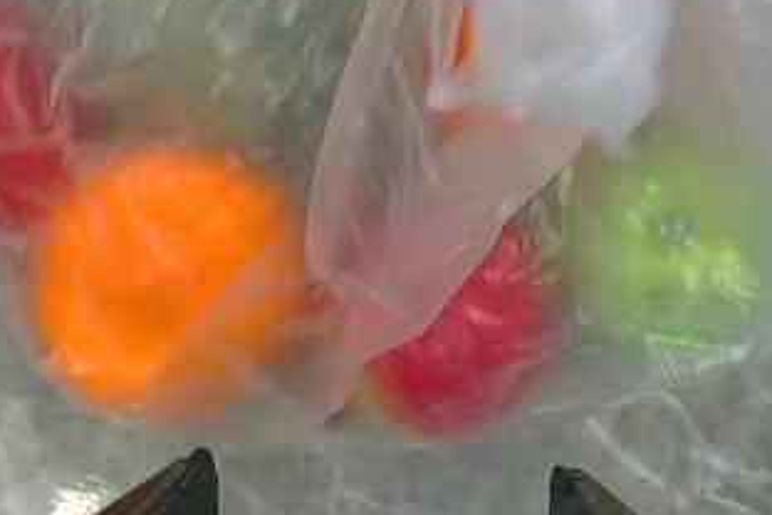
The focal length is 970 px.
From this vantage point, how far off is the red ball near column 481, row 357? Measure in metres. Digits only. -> 0.28
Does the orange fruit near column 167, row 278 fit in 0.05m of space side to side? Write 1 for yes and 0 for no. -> 0
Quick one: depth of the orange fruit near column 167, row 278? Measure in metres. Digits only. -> 0.25
